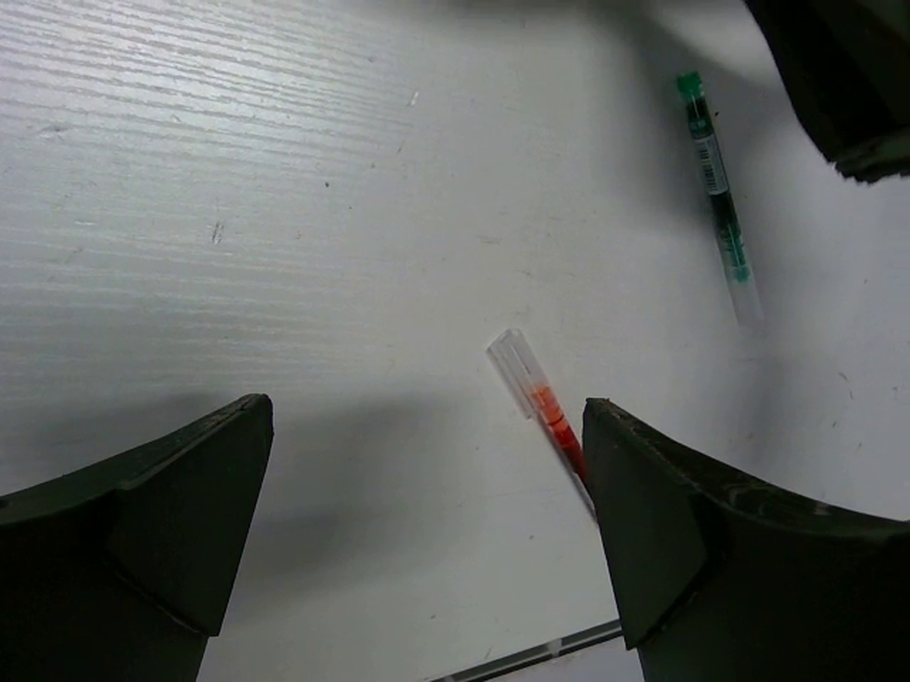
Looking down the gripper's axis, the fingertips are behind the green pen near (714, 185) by 15.5 centimetres.
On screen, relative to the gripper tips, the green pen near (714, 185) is higher.
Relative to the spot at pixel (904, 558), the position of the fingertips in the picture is higher.
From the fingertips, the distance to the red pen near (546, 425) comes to 12.6 centimetres.
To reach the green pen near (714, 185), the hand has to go right.
